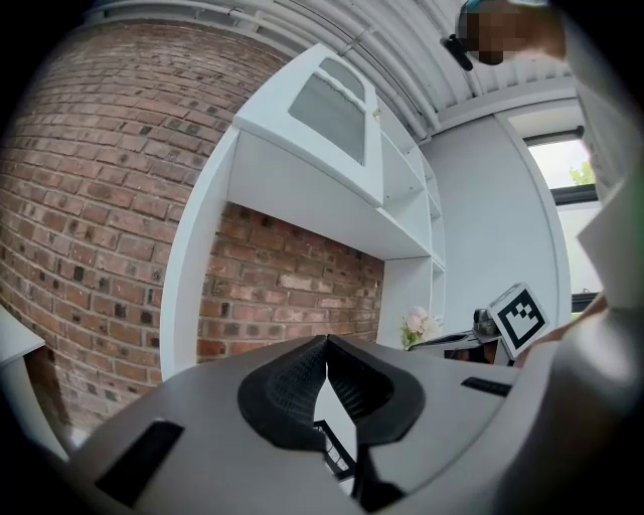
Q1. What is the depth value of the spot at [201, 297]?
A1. About 13.8 inches

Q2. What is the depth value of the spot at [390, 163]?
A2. About 20.3 inches

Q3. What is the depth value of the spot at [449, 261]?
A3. About 38.1 inches

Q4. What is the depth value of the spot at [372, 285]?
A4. About 31.5 inches

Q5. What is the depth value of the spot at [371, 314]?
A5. About 30.9 inches

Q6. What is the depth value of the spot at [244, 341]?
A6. About 15.9 inches

